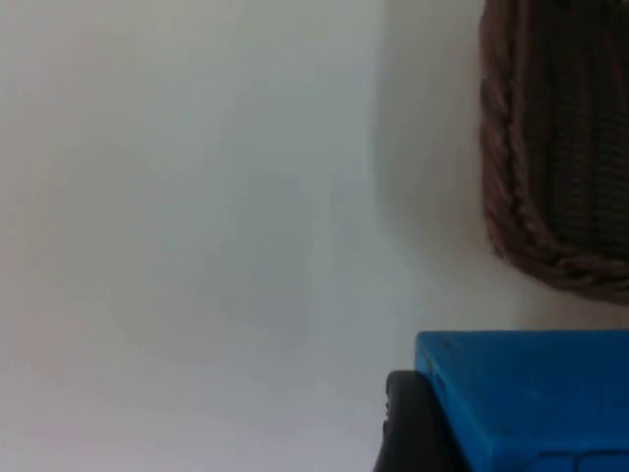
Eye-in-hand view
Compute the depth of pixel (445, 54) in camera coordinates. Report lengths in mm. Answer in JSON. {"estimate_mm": 315}
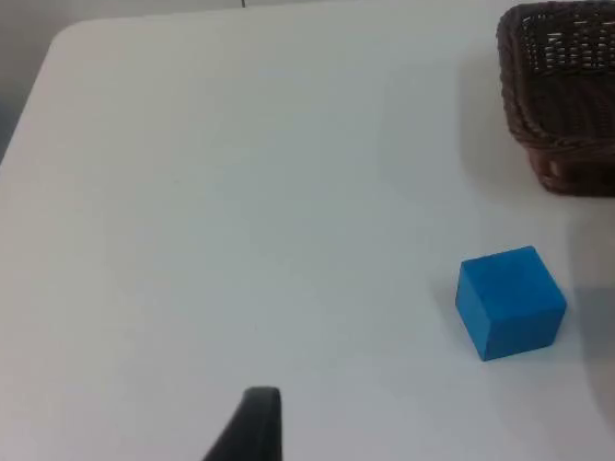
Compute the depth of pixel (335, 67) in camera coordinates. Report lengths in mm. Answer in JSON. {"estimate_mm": 675}
